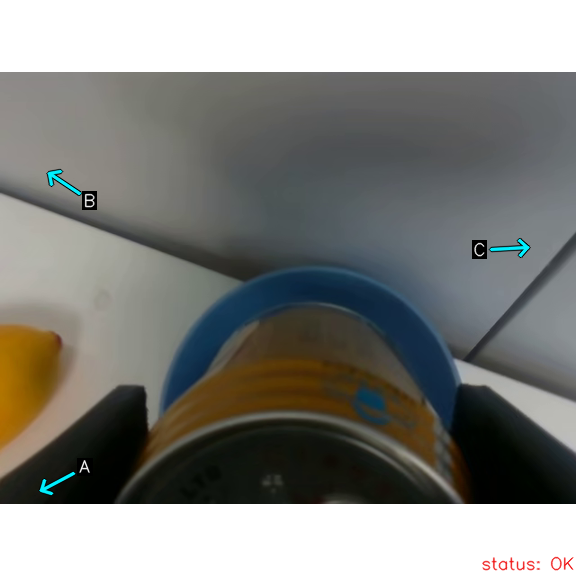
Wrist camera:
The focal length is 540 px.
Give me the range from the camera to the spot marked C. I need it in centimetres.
18.6
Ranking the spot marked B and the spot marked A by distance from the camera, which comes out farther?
spot marked B
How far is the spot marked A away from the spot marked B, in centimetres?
25.5
